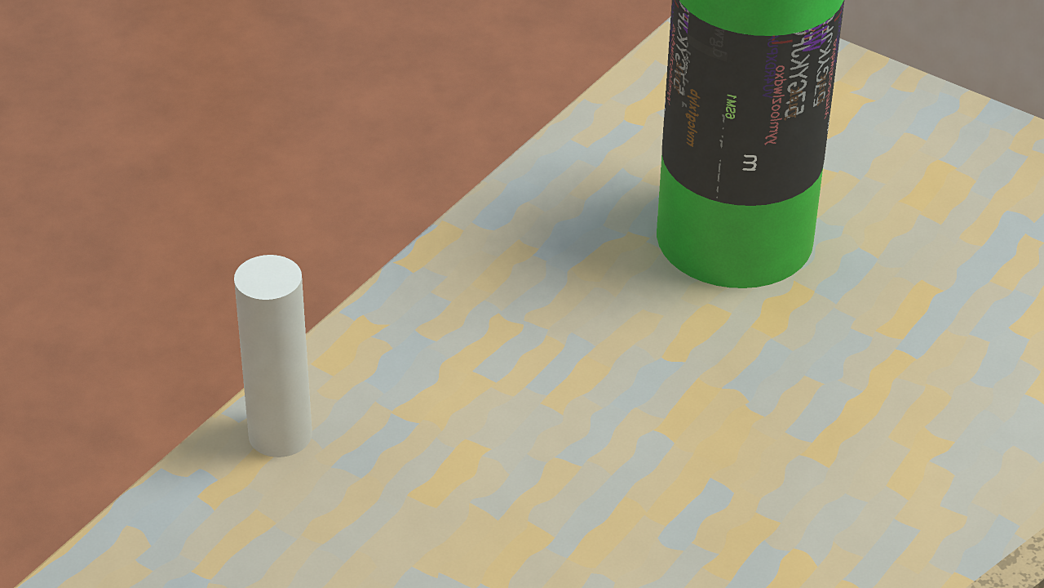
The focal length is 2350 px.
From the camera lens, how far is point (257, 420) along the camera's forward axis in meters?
0.800

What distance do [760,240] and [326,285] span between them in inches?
53.19

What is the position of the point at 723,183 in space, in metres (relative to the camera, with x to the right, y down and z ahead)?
(0.072, -0.040, 0.846)

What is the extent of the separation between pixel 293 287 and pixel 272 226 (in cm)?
149.3

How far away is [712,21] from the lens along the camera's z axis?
804 millimetres

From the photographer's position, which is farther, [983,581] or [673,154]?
[673,154]

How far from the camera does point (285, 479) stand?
80.1 centimetres

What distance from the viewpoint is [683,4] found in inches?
32.00

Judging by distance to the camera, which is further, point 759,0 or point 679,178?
point 679,178

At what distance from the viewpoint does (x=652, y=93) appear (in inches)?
38.04

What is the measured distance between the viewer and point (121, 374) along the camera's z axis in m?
2.095

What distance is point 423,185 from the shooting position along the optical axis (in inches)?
90.42

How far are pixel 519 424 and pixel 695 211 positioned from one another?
0.106 meters

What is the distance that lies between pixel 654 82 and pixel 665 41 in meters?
0.029

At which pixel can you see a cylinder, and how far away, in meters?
[274,354], 0.777 meters

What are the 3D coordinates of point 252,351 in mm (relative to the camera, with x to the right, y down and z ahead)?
(-89, 19, 778)

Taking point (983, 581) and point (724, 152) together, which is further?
point (724, 152)

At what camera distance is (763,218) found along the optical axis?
2.807 ft
